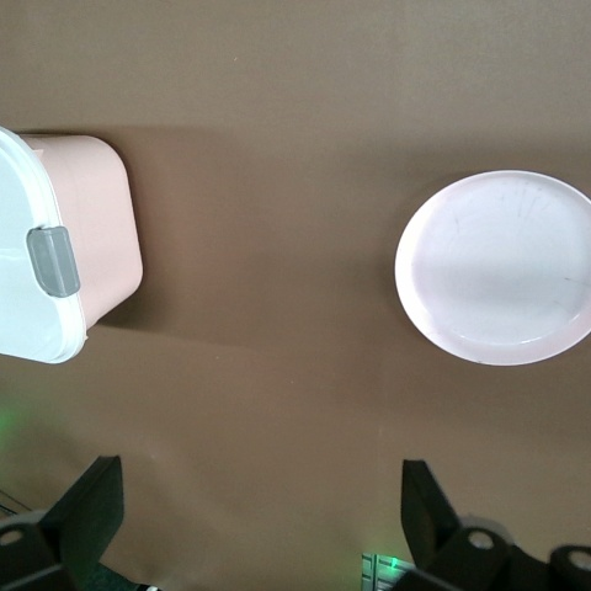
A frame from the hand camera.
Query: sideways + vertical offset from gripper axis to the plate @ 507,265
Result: 20.4 centimeters right / 5.8 centimeters up
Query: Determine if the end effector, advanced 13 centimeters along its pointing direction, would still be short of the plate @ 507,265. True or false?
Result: True
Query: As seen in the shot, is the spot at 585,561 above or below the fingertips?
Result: Below
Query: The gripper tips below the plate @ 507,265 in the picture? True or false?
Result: True
